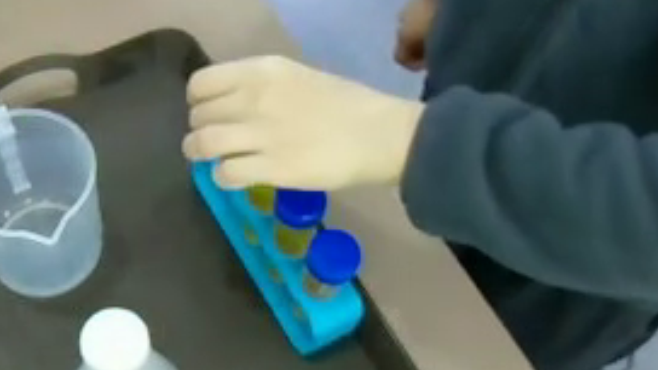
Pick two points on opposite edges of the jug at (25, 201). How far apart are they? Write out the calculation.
Actual span ~ 12.7 cm
Opposite edges: (25, 110), (25, 293)
Span in the image = 293 - 110 = 183 px
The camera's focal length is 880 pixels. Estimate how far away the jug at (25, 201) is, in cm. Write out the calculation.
Distance from the camera = focal length * actual span / span in the image = 880 * 12.7 / 183 = 61.1 cm
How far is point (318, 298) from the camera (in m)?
0.588
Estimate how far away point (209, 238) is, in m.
0.667
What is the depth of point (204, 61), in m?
0.702
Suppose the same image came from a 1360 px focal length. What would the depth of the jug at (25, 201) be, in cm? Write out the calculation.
Distance from the camera = focal length * actual span / span in the image = 1360 * 12.7 / 183 = 94.4 cm
